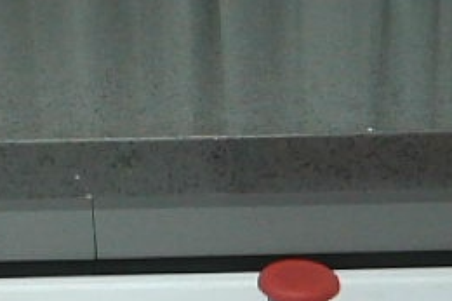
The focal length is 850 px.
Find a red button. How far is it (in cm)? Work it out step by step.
Pixel: (299, 284)
Opposite edges: (258, 283), (339, 283)
Span in pixels = 339 - 258 = 81 px
True span ≈ 3.7 cm
Distance from the camera = focal length * true span / span in pixels = 850 * 3.7 / 81 = 38.8 cm
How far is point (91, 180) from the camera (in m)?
0.535
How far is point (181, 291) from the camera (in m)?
0.542
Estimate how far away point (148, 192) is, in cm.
53.9
